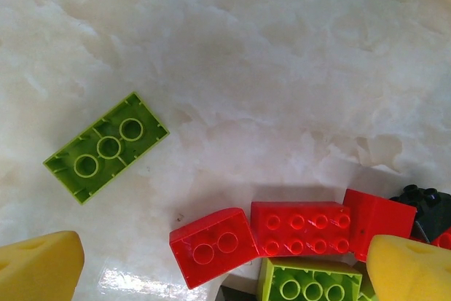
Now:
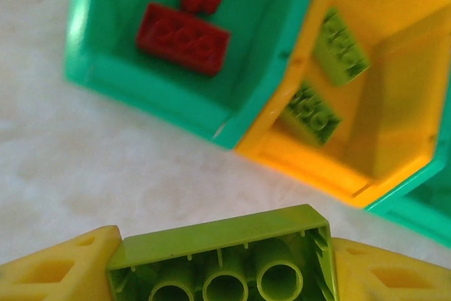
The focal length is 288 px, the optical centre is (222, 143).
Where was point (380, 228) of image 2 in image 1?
out of view
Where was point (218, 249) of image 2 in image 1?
moved
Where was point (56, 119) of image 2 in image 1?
out of view
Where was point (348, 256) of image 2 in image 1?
on the gripper
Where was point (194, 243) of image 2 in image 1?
moved
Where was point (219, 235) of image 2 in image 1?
moved
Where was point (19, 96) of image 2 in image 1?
out of view
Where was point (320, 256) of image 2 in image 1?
on the gripper
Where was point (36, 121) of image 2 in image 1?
out of view
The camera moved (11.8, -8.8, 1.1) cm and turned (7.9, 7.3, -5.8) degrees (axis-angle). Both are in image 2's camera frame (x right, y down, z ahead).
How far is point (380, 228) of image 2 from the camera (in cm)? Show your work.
Same point in image 1: out of view, so can't triangulate
Depth ~ 27.6 cm
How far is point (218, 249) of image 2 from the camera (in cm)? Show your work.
Same point in image 1: it moved, so can't triangulate
Depth ~ 7.9 cm
